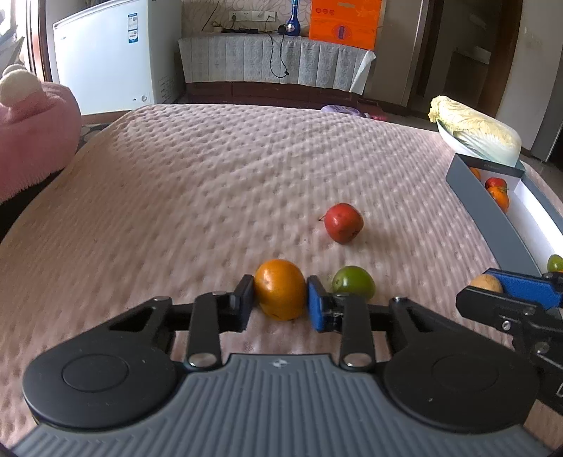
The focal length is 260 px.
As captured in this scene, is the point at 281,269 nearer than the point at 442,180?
Yes

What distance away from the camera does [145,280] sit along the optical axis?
6.66 inches

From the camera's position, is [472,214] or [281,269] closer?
[281,269]

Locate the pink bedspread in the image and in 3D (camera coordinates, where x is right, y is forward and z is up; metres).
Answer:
[211, 183], at (-0.070, 0.257, 0.037)

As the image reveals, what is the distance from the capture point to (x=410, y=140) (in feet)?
1.265

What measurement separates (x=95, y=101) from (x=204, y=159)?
1759mm

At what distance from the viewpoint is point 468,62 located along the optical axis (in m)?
2.077

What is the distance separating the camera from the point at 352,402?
45mm

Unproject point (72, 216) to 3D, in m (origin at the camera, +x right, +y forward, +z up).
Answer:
(-0.211, 0.204, 0.004)

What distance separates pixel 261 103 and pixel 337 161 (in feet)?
4.908

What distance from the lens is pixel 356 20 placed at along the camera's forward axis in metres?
1.181

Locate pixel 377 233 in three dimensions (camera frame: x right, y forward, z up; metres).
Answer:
(0.086, 0.224, -0.012)

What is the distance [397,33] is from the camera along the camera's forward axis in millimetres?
1474

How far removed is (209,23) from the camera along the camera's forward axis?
5.069ft

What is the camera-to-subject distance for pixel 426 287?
0.183 m

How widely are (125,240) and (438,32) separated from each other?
3730mm

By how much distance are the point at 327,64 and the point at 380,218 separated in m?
1.528

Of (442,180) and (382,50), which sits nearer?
(442,180)
